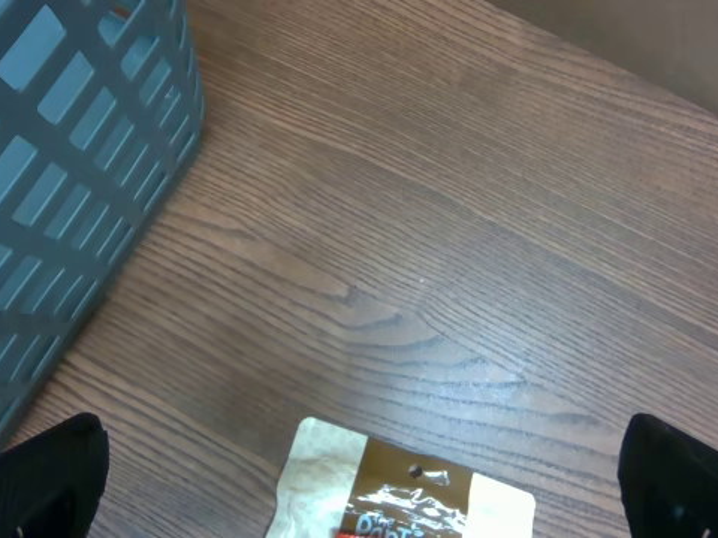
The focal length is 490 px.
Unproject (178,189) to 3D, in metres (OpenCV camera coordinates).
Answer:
(-0.125, -0.056, 0.336)

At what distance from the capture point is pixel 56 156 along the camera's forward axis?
0.629 feet

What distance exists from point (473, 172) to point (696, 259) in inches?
6.78

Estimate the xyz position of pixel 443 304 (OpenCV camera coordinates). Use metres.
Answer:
(0.057, 0.024, 0.331)

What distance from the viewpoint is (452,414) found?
12.43 inches

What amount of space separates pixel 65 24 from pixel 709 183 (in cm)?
41.4

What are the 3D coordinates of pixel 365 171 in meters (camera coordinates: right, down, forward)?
(0.005, -0.070, 0.347)

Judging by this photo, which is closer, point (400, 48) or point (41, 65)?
point (41, 65)

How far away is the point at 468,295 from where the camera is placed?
0.333 m

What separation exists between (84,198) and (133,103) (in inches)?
1.99

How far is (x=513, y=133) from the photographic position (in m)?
0.361

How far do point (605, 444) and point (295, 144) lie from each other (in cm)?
29.3

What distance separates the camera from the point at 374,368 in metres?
0.319

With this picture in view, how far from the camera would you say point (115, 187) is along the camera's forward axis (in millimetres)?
247

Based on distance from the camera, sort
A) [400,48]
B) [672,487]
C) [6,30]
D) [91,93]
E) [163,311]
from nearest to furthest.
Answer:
[672,487] → [6,30] → [91,93] → [163,311] → [400,48]

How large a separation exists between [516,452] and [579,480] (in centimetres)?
4.4

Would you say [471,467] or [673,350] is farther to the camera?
[673,350]

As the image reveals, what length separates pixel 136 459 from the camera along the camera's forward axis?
0.978ft

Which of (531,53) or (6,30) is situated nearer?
(6,30)

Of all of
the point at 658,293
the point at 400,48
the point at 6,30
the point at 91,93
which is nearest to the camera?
the point at 6,30

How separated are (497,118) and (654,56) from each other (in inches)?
4.98

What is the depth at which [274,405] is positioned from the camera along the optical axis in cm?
31.0

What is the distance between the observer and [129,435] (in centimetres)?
30.1
